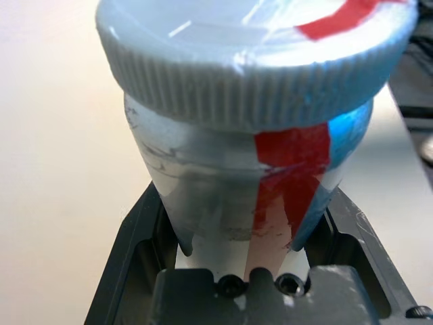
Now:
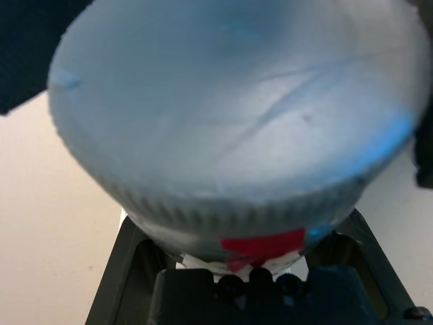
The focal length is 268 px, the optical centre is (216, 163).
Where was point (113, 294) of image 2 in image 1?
on the gripper
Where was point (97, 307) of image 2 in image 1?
on the gripper
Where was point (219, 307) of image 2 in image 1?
on the gripper
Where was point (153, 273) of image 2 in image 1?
on the gripper
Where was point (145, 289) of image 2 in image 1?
on the gripper
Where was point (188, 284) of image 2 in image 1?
on the gripper
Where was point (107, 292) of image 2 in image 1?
on the gripper
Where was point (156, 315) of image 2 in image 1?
on the gripper
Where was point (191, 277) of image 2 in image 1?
on the gripper
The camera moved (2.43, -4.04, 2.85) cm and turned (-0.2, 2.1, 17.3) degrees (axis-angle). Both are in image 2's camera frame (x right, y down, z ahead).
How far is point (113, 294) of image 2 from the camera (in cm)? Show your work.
Match in image 1: it moves with the camera, so can't triangulate
Depth by eye ≈ 6.9 cm
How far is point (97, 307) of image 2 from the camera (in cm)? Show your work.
Match in image 1: it moves with the camera, so can't triangulate
Depth by eye ≈ 6.7 cm
